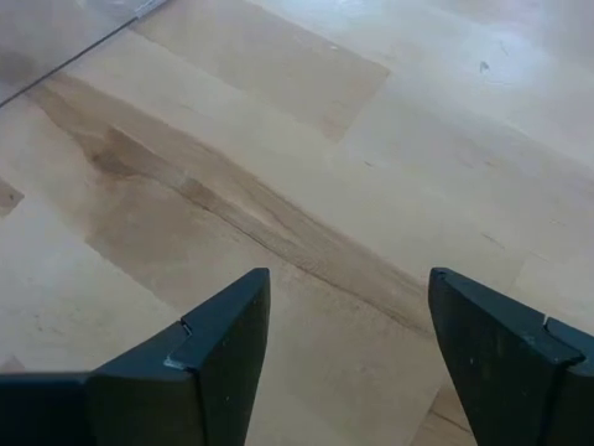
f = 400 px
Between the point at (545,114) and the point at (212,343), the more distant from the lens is the point at (545,114).
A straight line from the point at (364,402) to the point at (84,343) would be 9.9 cm long.
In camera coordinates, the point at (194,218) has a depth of 15.8 cm.
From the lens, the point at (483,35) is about 17.5 cm away.
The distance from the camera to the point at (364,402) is 12.8 cm.
